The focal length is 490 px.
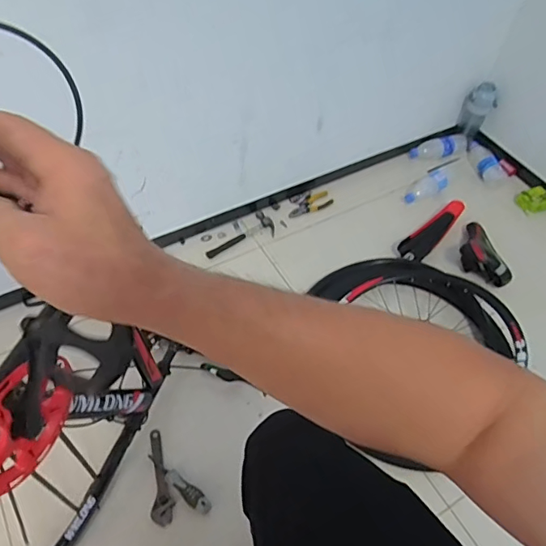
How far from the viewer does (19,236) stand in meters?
0.236

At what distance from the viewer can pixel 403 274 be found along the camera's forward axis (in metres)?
1.368

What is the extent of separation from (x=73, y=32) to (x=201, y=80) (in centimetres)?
31.2

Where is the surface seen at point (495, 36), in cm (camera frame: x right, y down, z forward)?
(66.0, -70.5, 144.5)

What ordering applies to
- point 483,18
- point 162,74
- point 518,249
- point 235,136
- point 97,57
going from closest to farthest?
point 97,57 < point 162,74 < point 235,136 < point 483,18 < point 518,249

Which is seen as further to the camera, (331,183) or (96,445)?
(331,183)

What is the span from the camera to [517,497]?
0.275m

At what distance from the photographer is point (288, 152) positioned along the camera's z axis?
1.405 m

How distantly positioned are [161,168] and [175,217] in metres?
0.159

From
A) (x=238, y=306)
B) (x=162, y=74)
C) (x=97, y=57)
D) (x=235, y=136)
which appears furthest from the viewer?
(x=235, y=136)

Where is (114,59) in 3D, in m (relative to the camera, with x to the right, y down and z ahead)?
(-0.327, -0.442, 0.995)

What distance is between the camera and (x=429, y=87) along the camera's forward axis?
4.900ft

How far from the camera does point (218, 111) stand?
1214mm

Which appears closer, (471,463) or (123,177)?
(471,463)

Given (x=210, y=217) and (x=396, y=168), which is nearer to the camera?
(x=210, y=217)

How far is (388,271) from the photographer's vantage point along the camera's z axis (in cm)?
137.6

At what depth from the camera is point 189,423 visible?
1.100 m

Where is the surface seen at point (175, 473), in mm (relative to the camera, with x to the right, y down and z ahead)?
(-204, 417, 1030)

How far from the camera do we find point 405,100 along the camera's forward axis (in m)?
1.507

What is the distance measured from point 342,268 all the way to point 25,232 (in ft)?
3.990

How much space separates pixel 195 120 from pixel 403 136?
2.426ft

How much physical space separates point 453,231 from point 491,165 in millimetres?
309

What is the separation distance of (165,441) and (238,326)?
0.913m
